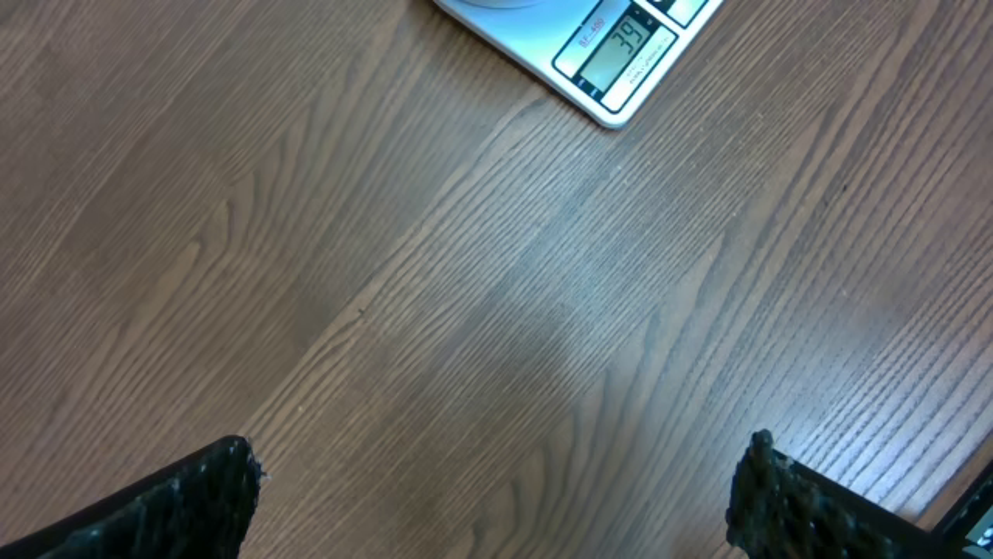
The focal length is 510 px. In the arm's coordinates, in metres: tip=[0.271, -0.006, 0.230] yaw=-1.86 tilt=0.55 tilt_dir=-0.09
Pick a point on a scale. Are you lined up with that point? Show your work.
Scale: at (601, 47)
Spot straight below the gripper: (540, 364)
Error right in the image ≈ 0.039 m
Error up in the image ≈ 0.207 m
Image right, in the arm's axes = (cos(yaw), sin(yaw)) = (cos(-1.86), sin(-1.86)) = (-0.285, -0.958)
Image up, in the arm's axes = (-sin(yaw), cos(yaw)) = (0.958, -0.285)
Move = error right × image right + error up × image up = 0.039 × (-0.285, -0.958) + 0.207 × (0.958, -0.285) = (0.187, -0.096) m
Goal = tip + move = (0.271, -0.006) + (0.187, -0.096) = (0.458, -0.102) m
Length of the move = √(0.187² + (-0.096)²) = 0.210 m
Lined up (within 0.02 m)? 0.210 ≥ 0.02, so no
